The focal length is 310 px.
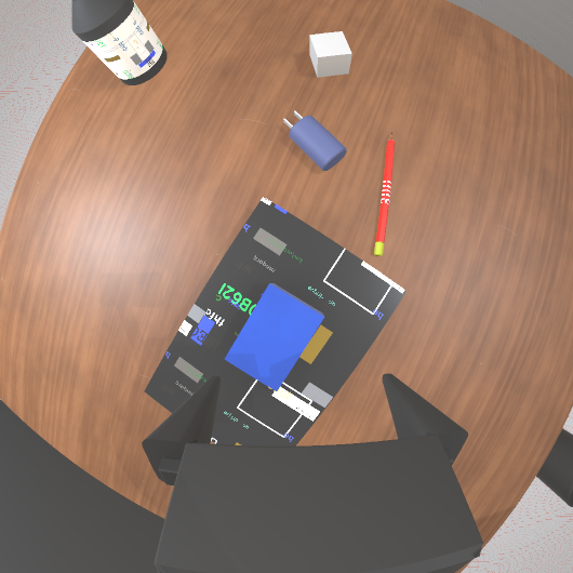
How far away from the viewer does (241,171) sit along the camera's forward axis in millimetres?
278

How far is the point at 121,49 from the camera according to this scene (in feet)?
0.725

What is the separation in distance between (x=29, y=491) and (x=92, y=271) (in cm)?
33.4

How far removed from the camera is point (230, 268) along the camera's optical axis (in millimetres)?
244

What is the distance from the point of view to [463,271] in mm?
263

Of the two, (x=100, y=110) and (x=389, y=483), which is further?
(x=100, y=110)

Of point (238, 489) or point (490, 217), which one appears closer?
point (238, 489)

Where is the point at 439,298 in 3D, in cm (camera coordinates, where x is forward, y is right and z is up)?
(26.5, 14.1, -1.1)

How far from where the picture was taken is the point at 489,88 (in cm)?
25.7

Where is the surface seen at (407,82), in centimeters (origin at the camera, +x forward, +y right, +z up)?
(26.5, 12.8, 21.5)

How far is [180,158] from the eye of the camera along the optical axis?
0.282 metres

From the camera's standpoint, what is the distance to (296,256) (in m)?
0.240

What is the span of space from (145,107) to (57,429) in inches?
16.10

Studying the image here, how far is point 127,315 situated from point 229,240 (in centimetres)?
13.1

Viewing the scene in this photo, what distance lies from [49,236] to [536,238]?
55.1 centimetres

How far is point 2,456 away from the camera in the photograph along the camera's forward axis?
27.8 centimetres

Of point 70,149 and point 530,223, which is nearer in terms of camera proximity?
point 530,223
